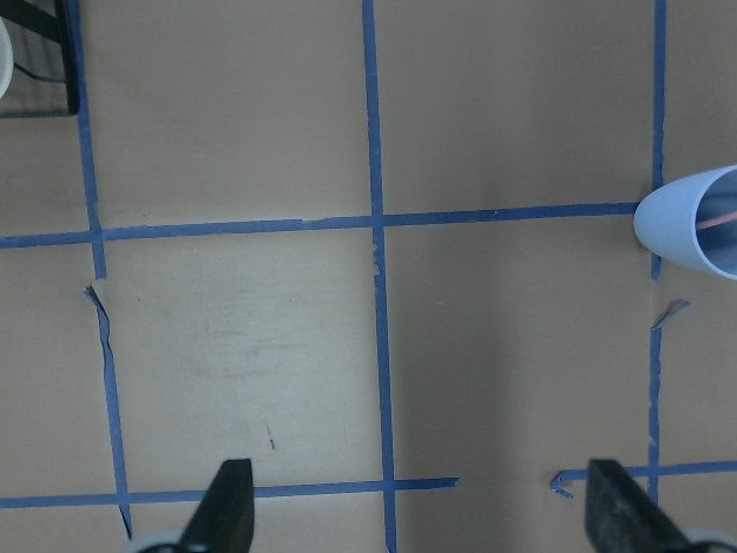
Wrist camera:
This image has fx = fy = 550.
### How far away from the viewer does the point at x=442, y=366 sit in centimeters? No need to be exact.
Around 48 cm

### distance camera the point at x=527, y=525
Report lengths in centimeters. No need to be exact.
Around 50 cm

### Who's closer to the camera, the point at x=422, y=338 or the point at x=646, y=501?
The point at x=646, y=501

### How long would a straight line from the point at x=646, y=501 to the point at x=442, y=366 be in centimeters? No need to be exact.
Around 36 cm

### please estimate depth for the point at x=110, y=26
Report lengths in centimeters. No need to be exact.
Around 45 cm

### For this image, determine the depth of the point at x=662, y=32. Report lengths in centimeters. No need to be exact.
Around 45 cm

